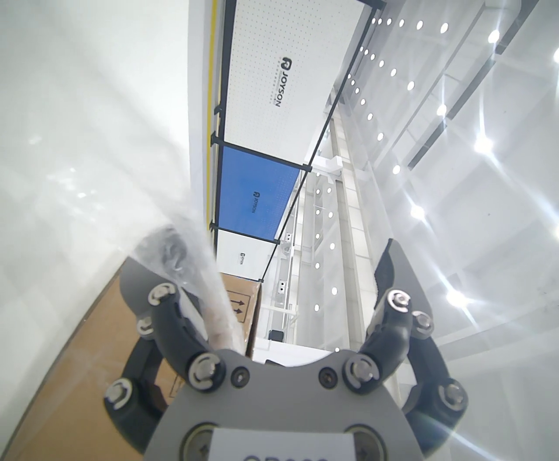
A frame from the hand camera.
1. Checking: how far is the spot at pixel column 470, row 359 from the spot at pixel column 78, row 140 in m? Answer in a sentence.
The distance of the spot at pixel column 470, row 359 from the spot at pixel column 78, row 140 is about 5.62 m.
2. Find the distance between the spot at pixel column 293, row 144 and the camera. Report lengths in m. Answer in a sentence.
The camera sees the spot at pixel column 293, row 144 at a depth of 2.20 m.
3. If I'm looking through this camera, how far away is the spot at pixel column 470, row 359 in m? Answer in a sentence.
From the lens, the spot at pixel column 470, row 359 is about 3.62 m away.
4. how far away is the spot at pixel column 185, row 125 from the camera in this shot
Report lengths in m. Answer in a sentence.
The spot at pixel column 185, row 125 is at a depth of 0.29 m.
